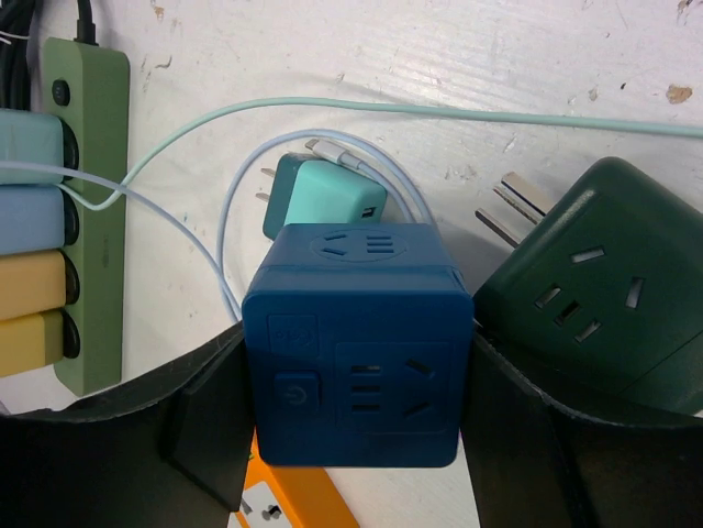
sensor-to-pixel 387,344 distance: 11 centimetres.
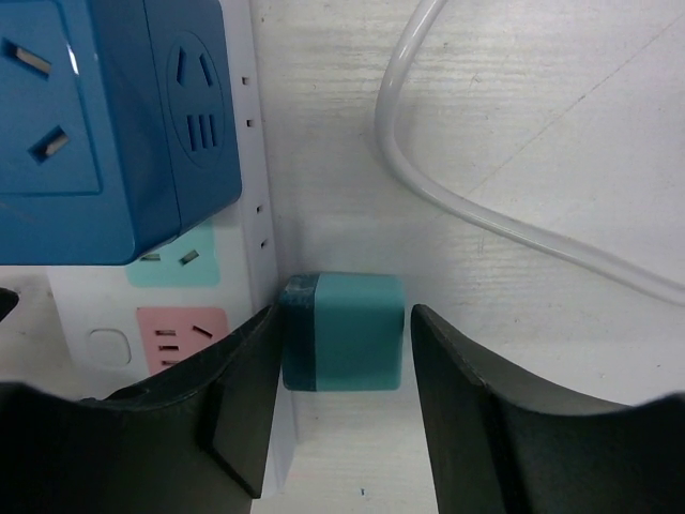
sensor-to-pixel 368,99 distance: 15 centimetres.
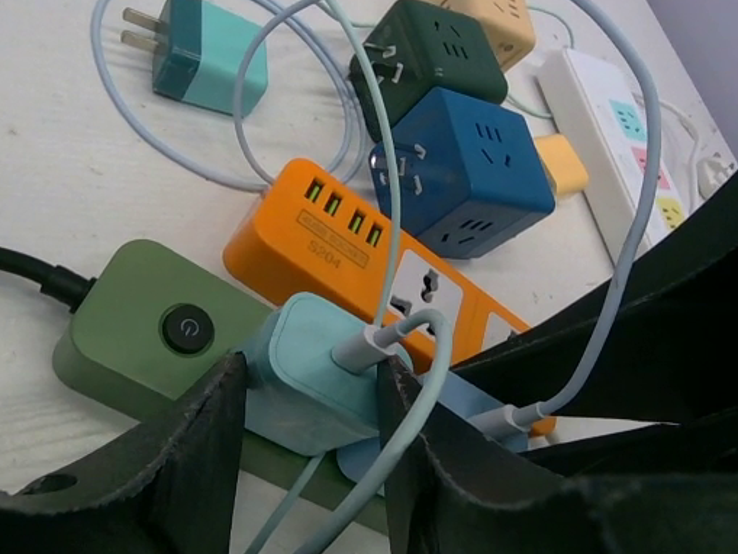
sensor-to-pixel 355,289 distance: 22 centimetres.
